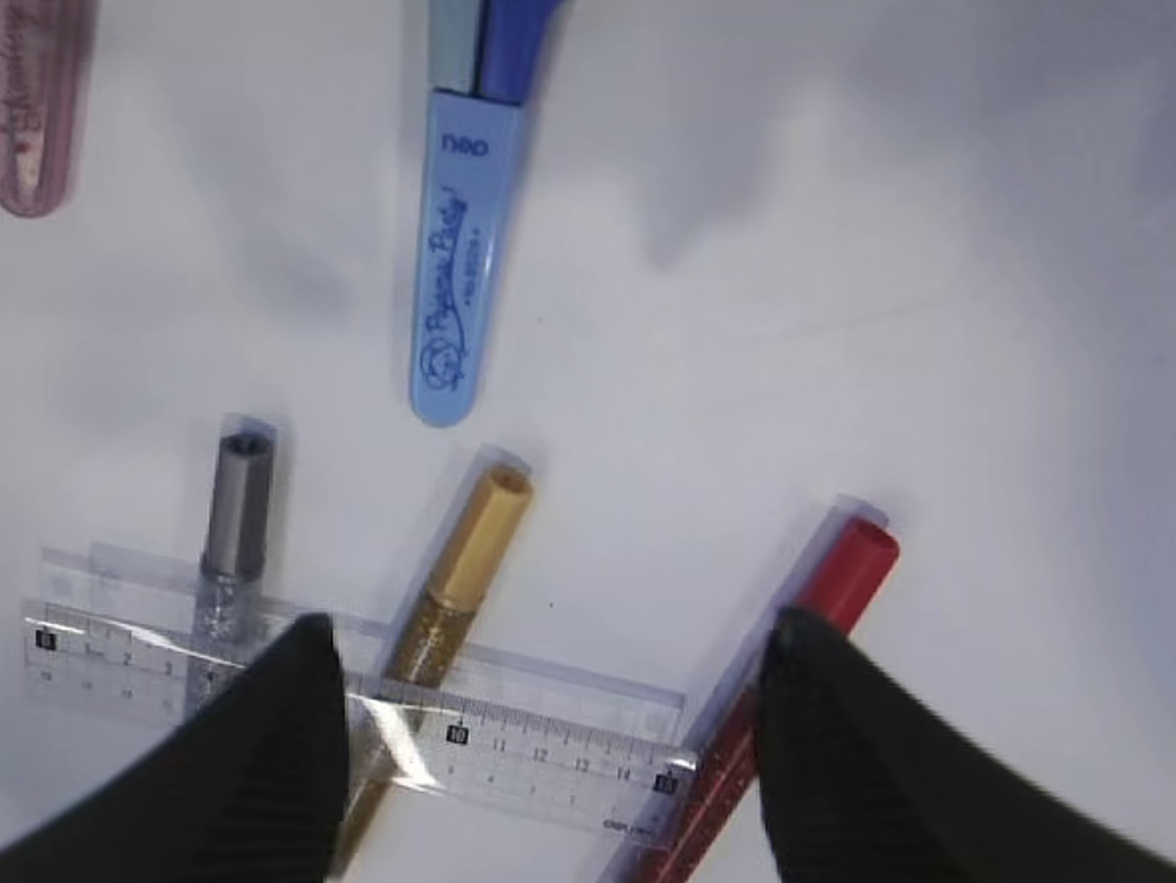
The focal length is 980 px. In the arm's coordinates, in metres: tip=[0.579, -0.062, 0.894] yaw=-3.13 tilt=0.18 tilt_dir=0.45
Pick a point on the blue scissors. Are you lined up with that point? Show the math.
Blue scissors: pixel (461, 292)
Where the gripper would land: (609, 338)
Offset right in the picture ≈ -0.030 m
Offset up in the picture ≈ 0.010 m
Picture right, in the arm's axes = (cos(yaw), sin(yaw)) = (cos(-3.13), sin(-3.13)) = (-1.000, -0.012)
Picture up, in the arm's axes = (-sin(yaw), cos(yaw)) = (0.012, -1.000)
Move = offset right × picture right + offset up × picture up = -0.030 × (-1.000, -0.012) + 0.010 × (0.012, -1.000) = (0.030, -0.010) m
Goal = tip + move = (0.579, -0.062) + (0.030, -0.010) = (0.609, -0.072) m
Distance to move = √(0.030² + (-0.010)²) = 0.032 m
Lined up (within 0.02 m)? 0.032 ≥ 0.02, so no
